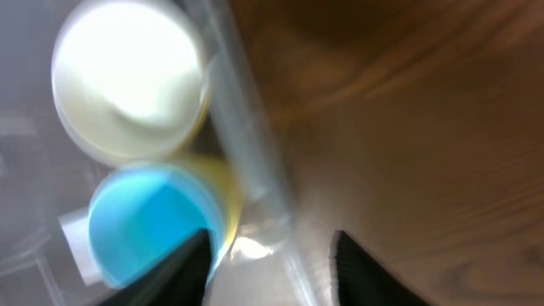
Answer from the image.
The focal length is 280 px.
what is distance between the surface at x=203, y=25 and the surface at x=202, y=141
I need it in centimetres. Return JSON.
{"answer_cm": 11.1}
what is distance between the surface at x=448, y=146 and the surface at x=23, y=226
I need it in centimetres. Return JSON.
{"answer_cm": 44.9}
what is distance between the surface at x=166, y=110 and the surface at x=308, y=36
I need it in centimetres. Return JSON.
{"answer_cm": 15.0}
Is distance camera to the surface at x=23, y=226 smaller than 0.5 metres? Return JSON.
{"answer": true}
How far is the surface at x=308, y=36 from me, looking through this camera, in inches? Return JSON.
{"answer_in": 10.0}
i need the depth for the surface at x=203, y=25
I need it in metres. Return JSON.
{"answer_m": 0.262}
